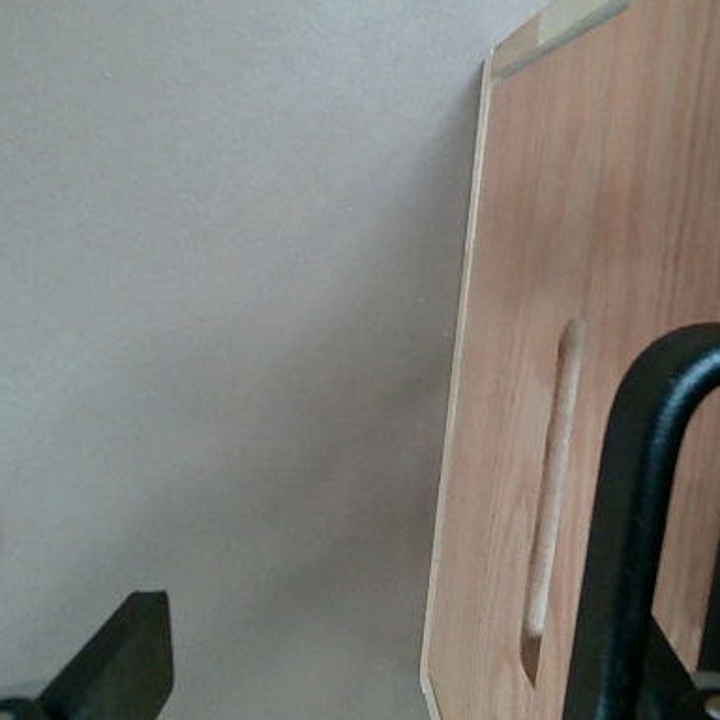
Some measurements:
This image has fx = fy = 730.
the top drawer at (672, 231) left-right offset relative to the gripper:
right 6.8 centimeters
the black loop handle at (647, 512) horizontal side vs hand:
right
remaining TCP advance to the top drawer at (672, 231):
1.7 centimeters
